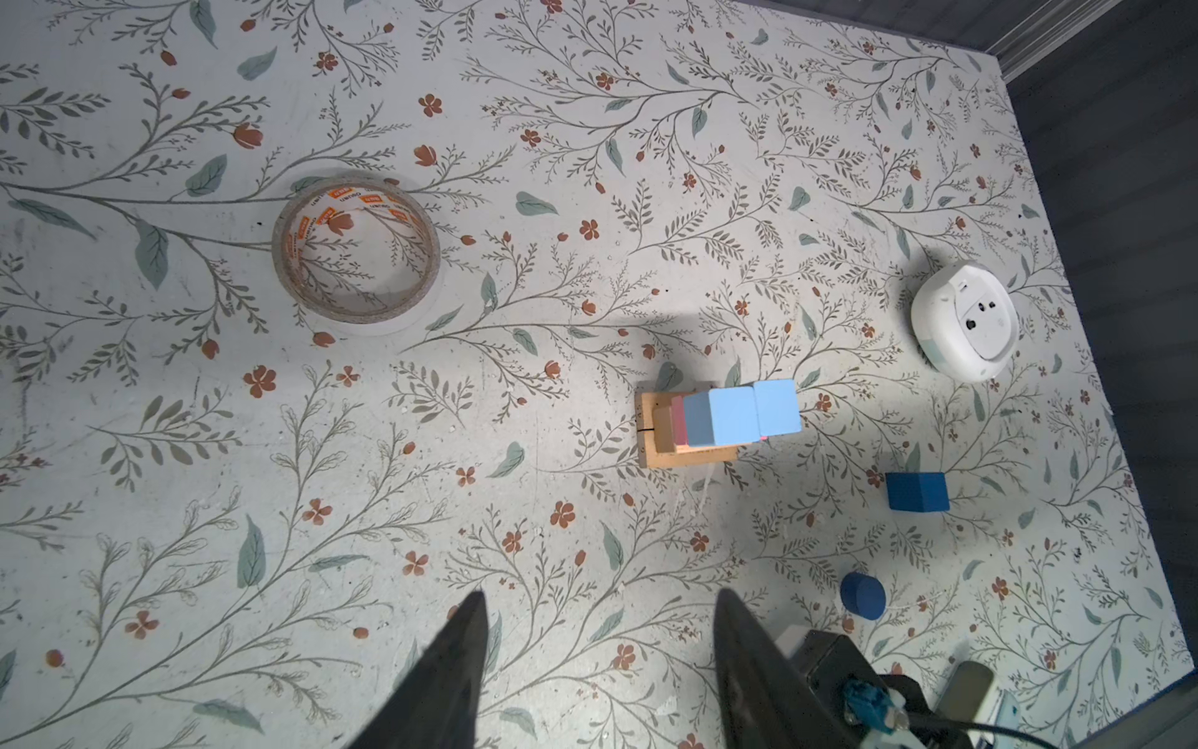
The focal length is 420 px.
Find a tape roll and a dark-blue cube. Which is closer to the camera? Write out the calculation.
Tape roll: at (356, 252), depth ≈ 27.7 cm
Dark-blue cube: at (917, 490), depth ≈ 34.6 cm
Comparison: 27.7 < 34.6
Closer to the camera: tape roll
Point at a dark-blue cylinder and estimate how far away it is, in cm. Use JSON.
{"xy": [861, 596], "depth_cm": 32.6}
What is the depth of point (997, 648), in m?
0.374
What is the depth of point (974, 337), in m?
0.381
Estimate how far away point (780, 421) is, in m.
0.243
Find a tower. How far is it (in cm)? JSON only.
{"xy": [714, 424], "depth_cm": 23.0}
